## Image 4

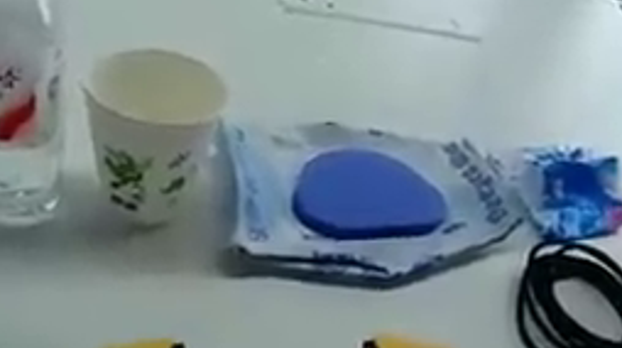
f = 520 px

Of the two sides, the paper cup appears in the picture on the left.
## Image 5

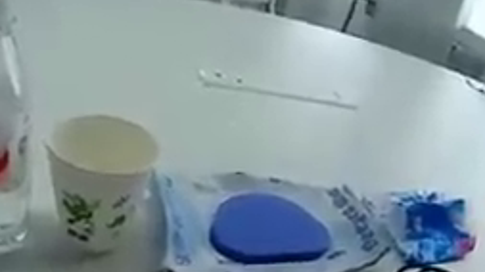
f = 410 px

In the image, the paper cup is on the left.
